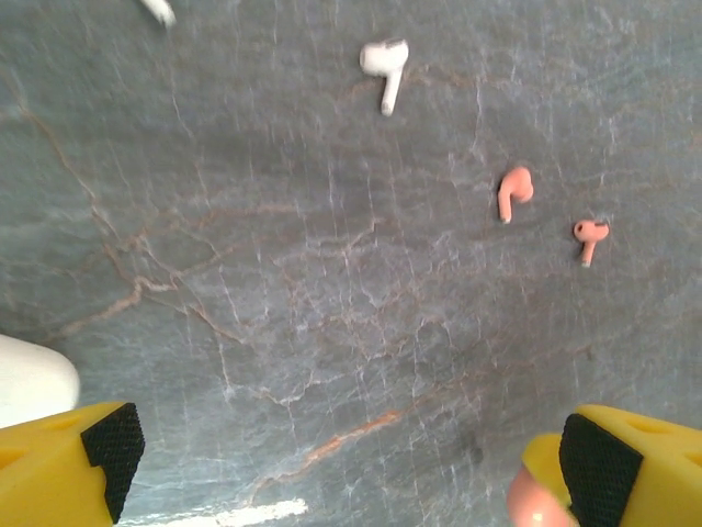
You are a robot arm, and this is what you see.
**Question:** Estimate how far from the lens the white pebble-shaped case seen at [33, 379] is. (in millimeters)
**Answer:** About 124 millimeters

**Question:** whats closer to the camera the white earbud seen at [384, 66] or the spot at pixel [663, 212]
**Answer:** The white earbud seen at [384, 66]

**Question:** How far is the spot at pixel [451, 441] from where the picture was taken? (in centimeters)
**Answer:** About 23.6 centimeters

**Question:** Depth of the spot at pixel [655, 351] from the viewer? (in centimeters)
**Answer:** About 36.2 centimeters

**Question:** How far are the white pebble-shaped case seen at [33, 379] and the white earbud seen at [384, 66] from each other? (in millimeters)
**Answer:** About 183 millimeters

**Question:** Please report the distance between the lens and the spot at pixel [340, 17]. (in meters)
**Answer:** About 0.198 meters

